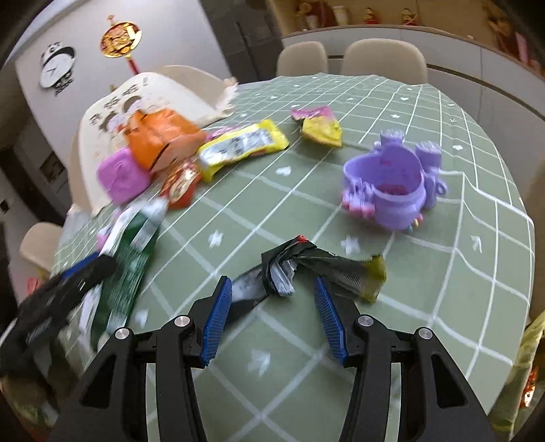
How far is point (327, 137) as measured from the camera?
0.193 meters

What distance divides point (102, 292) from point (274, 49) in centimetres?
173.6

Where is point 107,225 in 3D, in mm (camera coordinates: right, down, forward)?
(-283, -5, 278)

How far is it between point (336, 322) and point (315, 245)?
75 mm

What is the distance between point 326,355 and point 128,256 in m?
0.171

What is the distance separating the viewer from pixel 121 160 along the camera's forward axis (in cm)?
25.0

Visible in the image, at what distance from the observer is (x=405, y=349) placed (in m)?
0.061

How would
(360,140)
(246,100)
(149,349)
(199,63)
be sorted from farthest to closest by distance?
(199,63)
(246,100)
(360,140)
(149,349)

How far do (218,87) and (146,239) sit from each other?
0.680 metres

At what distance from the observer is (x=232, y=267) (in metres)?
0.156

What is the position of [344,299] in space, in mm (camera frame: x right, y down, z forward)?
(34, 34, 92)

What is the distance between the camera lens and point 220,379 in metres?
0.103

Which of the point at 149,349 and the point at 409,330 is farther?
the point at 409,330

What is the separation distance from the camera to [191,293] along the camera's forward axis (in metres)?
0.150

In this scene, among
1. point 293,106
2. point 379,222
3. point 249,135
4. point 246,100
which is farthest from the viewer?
point 246,100

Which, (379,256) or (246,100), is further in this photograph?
(246,100)

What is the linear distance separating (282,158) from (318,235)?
11.7 cm

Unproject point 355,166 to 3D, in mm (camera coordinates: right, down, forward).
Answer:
(63, -48, 147)

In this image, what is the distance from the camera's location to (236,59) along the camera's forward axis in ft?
4.768

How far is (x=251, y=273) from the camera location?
0.145 meters

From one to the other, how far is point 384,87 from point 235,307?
0.497 meters

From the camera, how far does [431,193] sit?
112mm

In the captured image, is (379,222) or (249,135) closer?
(379,222)
